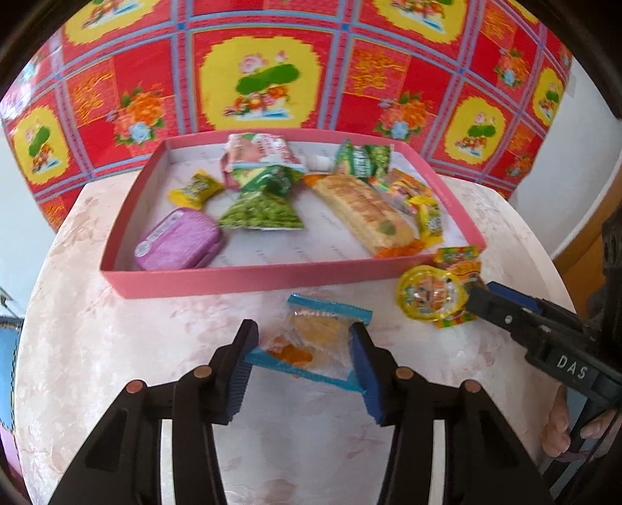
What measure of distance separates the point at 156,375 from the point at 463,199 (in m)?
0.365

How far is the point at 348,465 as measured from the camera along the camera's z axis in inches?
3.58

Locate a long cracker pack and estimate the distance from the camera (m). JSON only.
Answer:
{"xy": [366, 212], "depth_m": 0.168}

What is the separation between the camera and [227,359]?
3.33 inches

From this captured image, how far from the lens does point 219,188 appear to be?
19.0 centimetres

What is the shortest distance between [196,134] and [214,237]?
0.459 feet

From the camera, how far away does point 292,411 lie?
0.354 feet

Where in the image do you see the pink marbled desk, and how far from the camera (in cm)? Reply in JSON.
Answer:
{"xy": [117, 350], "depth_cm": 10.9}

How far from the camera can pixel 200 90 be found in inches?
6.62

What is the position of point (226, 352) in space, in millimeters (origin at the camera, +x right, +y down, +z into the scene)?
(-31, 36, 90)

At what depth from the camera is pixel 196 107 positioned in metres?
0.183

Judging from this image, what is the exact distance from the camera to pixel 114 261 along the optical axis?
0.387ft

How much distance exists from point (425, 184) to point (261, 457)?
10.88 inches

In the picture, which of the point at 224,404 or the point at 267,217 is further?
the point at 267,217

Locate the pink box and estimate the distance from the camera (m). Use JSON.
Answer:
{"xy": [249, 278], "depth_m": 0.128}

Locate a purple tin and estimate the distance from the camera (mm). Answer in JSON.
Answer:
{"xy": [179, 241], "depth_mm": 139}

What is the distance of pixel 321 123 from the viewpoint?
0.224 metres

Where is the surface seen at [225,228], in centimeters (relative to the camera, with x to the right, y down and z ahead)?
(-5.7, -2.7, 17.1)

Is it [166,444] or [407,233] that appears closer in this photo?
[166,444]

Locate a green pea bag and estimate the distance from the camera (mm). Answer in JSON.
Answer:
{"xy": [261, 208], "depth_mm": 151}

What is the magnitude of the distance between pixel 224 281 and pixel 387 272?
101 millimetres

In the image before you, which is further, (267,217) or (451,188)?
(451,188)
